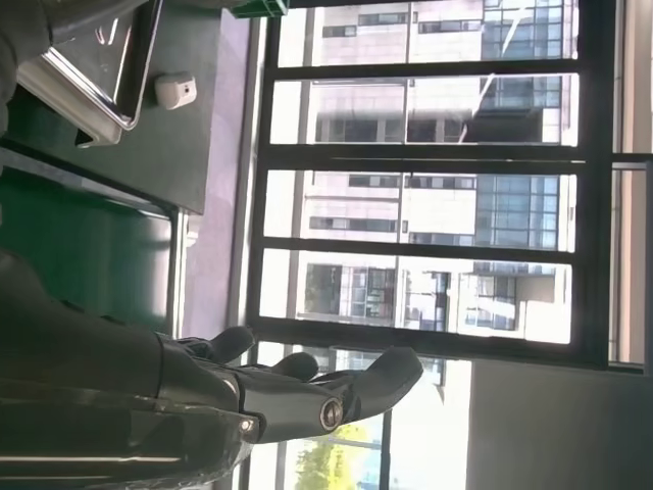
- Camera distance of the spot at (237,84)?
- From the lens, the spot at (237,84) is about 2.654 meters away.
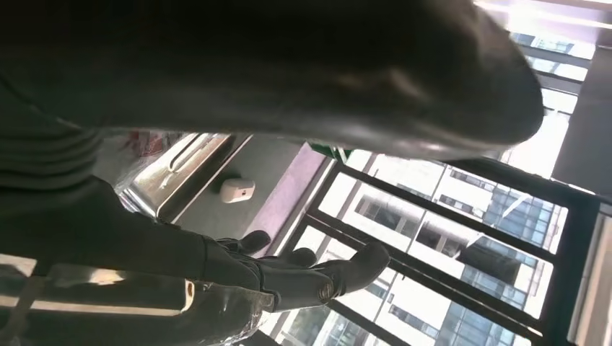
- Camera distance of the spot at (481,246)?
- From the lens, the spot at (481,246) is about 2.485 meters away.
